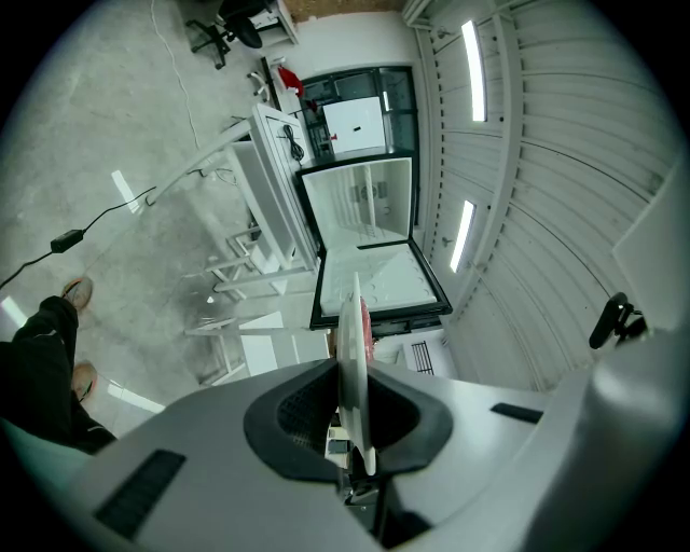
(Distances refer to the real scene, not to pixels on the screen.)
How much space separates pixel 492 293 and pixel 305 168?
287.4 cm

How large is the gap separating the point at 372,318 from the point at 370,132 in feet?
11.01

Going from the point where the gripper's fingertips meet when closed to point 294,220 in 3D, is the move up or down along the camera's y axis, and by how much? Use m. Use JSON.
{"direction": "up", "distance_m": 0.277}

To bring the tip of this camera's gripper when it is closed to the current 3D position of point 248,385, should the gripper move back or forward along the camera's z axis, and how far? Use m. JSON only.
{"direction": "back", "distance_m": 0.047}

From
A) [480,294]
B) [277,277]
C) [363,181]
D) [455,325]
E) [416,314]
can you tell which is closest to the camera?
[416,314]

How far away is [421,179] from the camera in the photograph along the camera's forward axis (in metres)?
3.19

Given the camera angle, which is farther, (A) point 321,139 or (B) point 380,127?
(A) point 321,139

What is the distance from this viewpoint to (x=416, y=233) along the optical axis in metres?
4.13

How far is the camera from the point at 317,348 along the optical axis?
98.9 cm

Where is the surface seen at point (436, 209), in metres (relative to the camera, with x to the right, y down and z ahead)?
(2.250, -1.601, 3.549)

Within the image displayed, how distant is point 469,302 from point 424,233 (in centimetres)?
216.5

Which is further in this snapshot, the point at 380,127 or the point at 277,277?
the point at 380,127

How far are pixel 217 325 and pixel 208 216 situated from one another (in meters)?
0.77

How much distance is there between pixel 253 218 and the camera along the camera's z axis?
4.644 ft

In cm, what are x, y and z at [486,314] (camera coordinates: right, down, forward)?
(233.2, 64.7, 214.0)

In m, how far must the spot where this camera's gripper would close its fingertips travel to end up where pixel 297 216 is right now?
0.65

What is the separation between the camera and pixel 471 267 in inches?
87.81

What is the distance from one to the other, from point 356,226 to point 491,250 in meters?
2.28

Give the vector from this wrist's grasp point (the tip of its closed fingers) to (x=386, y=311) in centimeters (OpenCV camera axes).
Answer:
(12.7, 6.2, 39.5)

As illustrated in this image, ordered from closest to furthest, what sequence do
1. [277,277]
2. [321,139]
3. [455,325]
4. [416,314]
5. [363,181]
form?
[416,314] → [363,181] → [277,277] → [321,139] → [455,325]

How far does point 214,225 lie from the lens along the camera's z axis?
3.245ft

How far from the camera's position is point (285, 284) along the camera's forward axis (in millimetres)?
1072

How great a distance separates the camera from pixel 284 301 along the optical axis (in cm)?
127.1

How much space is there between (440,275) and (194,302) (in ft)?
15.09

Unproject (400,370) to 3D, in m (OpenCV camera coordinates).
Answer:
(0.031, 0.053, 0.081)

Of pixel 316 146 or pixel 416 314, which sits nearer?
pixel 416 314

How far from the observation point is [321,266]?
2.329 feet
